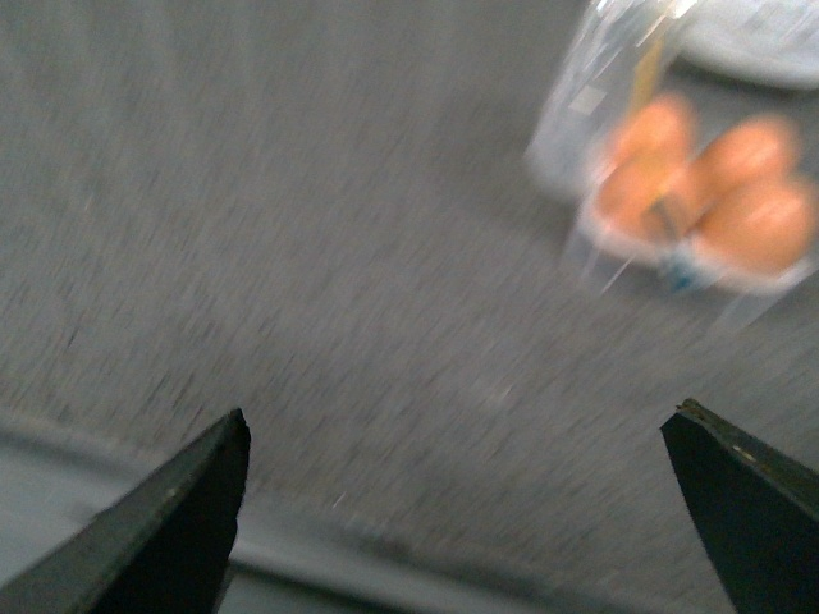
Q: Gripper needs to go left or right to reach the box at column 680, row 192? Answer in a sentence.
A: To center on the box at column 680, row 192, the arm must translate right.
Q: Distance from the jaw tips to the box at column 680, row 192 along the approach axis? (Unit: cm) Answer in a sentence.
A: The forward offset of the box at column 680, row 192 from the gripper's fingertips along the gripper's axis is 12.7 centimeters.
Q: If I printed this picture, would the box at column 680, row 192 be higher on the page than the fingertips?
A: Yes.
